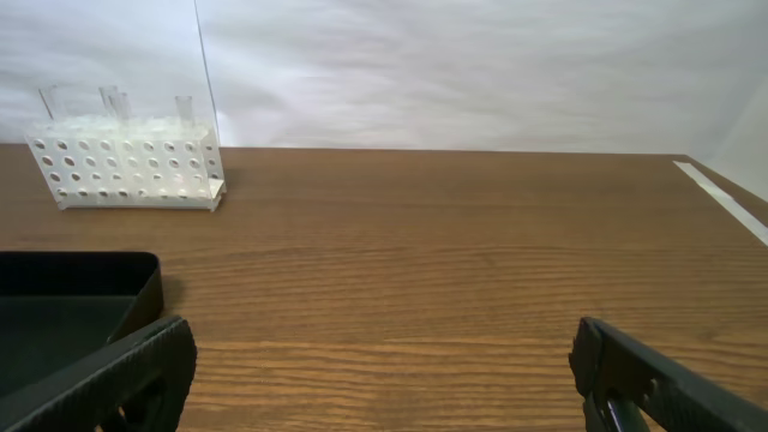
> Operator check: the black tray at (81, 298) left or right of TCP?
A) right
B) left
B
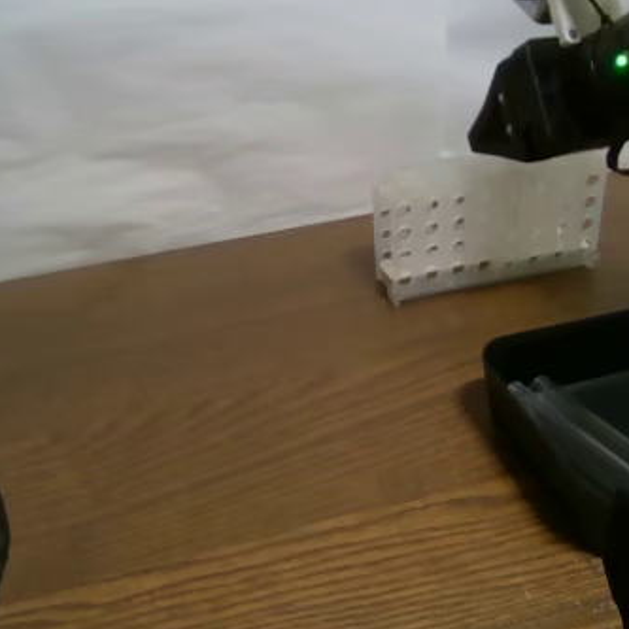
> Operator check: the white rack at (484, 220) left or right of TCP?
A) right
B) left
A
